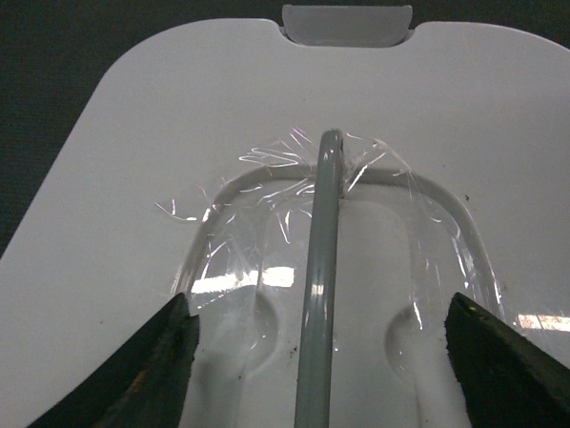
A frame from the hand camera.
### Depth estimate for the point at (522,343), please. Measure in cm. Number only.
7.6

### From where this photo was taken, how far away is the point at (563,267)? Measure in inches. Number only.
4.8

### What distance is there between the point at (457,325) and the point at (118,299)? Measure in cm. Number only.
9.9

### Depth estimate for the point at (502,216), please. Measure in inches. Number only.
5.2

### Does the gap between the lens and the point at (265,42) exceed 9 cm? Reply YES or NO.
YES.

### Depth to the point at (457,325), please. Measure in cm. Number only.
9.2

